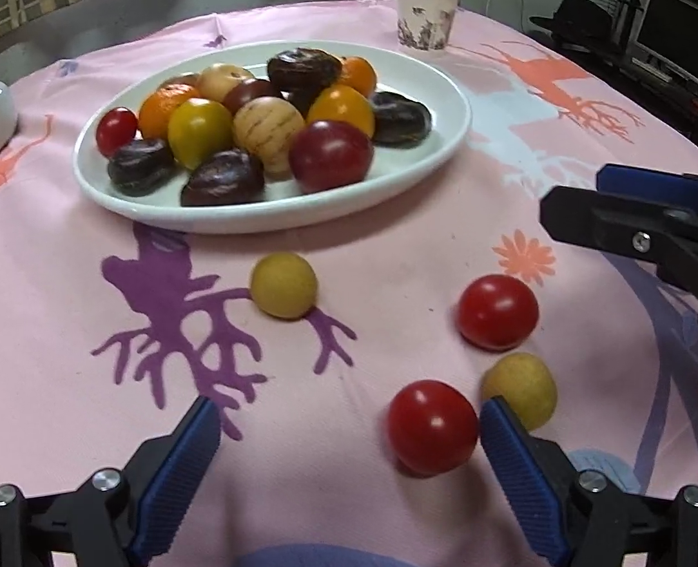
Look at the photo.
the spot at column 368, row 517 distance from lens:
11.0 centimetres
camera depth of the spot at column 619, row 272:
17.9 centimetres
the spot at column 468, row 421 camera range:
11.3 centimetres
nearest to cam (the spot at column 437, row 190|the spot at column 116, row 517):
the spot at column 116, row 517
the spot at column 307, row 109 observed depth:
20.9 centimetres
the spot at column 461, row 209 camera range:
20.3 centimetres
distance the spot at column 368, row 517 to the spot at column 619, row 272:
17.6 centimetres
